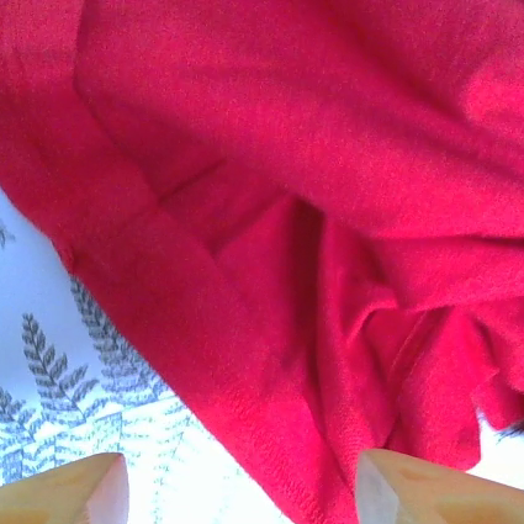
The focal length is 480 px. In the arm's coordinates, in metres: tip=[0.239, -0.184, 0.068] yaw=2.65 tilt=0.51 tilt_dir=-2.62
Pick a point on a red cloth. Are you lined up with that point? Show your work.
Red cloth: at (343, 210)
Going straight down, the gripper lands at: (192, 409)
Gap right in the picture ~ 0.034 m
Gap up in the picture ~ 0.056 m
Picture right, in the arm's axes = (cos(yaw), sin(yaw)) = (cos(2.65), sin(2.65)) = (-0.882, 0.472)
Picture up, in the arm's axes = (-sin(yaw), cos(yaw)) = (-0.472, -0.882)
Move = gap right * picture right + gap up * picture up = 0.034 * (-0.882, 0.472) + 0.056 * (-0.472, -0.882) = (-0.056, -0.033) m
New position = tip + move = (0.239, -0.184) + (-0.056, -0.033) = (0.183, -0.217) m
Length of the move = sqrt((-0.056)**2 + (-0.033)**2) = 0.065 m
Lined up (within 0.02 m)? 0.065 >= 0.02, so no
